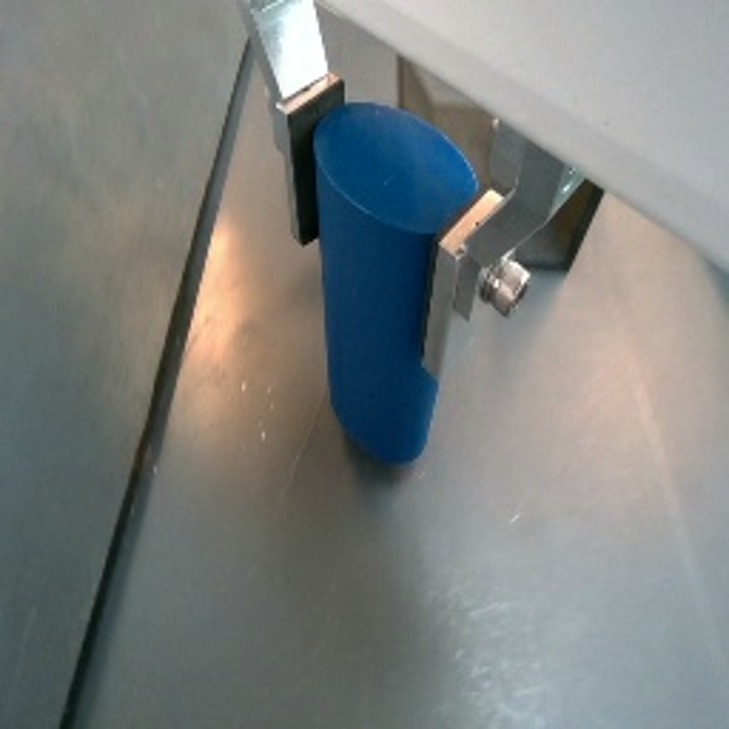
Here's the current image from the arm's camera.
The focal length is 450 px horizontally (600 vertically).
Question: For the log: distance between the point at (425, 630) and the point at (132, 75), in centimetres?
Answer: approximately 27.4 centimetres

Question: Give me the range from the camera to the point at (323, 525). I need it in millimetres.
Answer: approximately 198 millimetres

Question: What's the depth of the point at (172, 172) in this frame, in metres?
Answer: approximately 0.260 metres

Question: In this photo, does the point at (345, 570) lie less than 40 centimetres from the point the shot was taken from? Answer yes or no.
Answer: yes

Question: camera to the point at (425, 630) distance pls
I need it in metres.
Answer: approximately 0.180 metres

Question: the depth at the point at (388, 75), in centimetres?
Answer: approximately 35.7 centimetres

